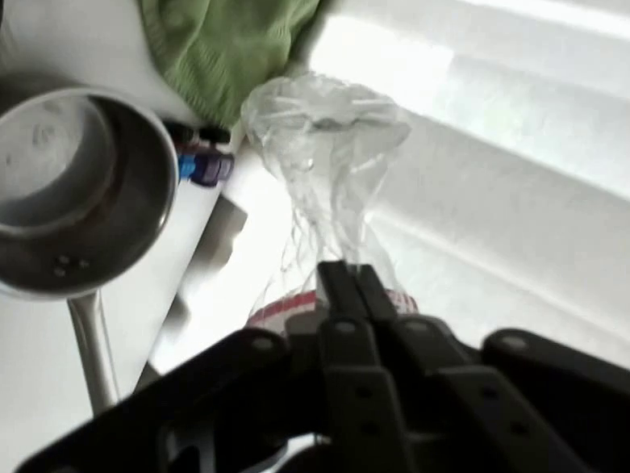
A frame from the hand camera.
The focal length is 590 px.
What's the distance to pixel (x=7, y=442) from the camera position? ~21.6 in
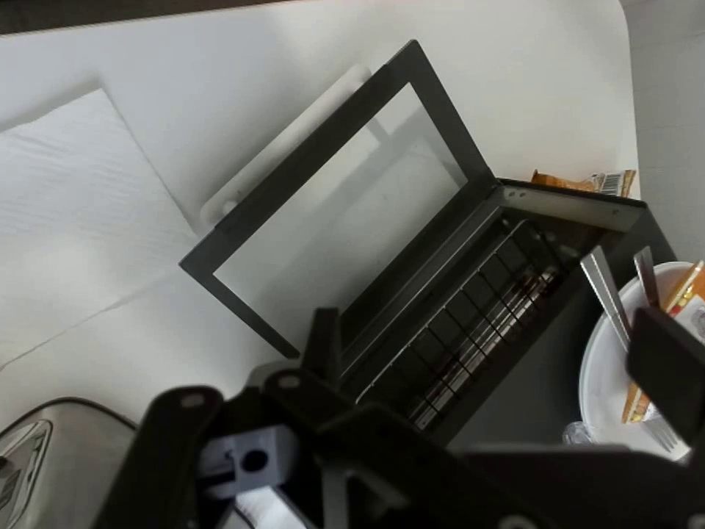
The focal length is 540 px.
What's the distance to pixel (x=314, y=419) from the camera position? ~4.0 in
